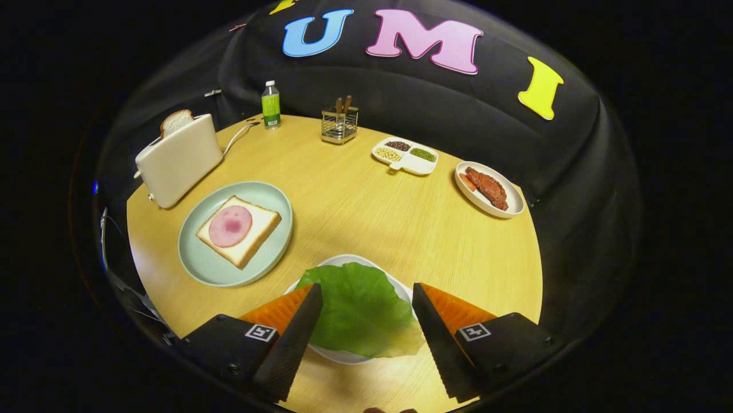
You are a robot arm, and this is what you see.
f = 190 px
**Where along the depth axis is the point at (253,136), counting from the camera?**
492 millimetres

**Where along the depth axis is the point at (395,192), counting from the camera?**
359 millimetres

**Where along the depth axis is the point at (292,307), counting from the camera?**
102 millimetres

**Where along the depth axis is the point at (418,175), counting from the camera?**
411 millimetres

